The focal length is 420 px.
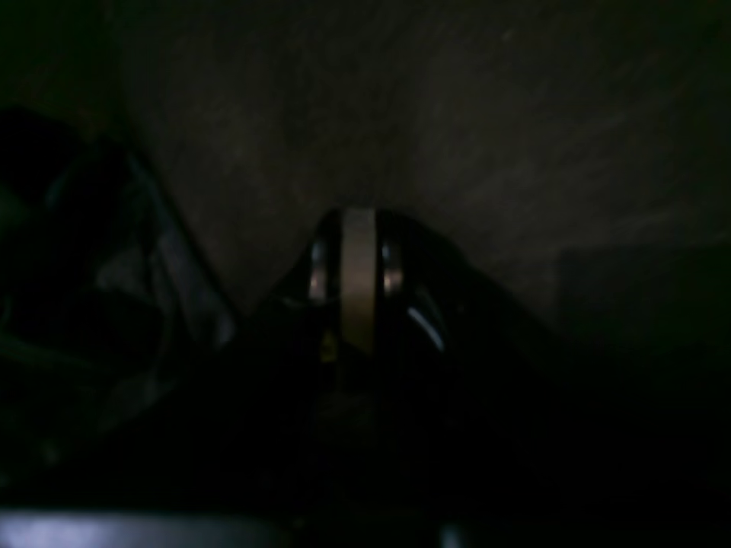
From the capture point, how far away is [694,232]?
0.080 m

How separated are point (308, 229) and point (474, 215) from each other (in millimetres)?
44

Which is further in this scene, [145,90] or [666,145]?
[145,90]

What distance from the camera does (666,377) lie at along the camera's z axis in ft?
0.287

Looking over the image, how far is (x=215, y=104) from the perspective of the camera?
4.62 inches

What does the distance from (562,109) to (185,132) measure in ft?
0.333

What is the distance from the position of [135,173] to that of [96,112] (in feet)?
0.081

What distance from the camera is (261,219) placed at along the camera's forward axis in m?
0.119

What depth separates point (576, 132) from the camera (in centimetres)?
8.4

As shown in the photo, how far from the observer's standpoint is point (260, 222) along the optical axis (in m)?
0.120

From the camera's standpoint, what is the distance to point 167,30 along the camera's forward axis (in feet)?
0.388

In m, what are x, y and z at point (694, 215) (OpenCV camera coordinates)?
(0.063, -0.011, 0.080)

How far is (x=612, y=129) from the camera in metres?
0.082

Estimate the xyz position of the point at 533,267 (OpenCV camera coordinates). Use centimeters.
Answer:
(3.7, -0.1, 9.3)

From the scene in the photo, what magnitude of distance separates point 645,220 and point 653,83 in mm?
26

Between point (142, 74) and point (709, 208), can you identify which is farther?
point (142, 74)

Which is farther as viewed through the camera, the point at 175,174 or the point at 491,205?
the point at 175,174

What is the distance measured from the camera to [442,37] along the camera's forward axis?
90 millimetres

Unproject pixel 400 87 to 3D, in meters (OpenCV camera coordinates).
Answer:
(0.008, -0.043, 0.096)

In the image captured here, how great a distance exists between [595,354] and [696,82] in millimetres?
56
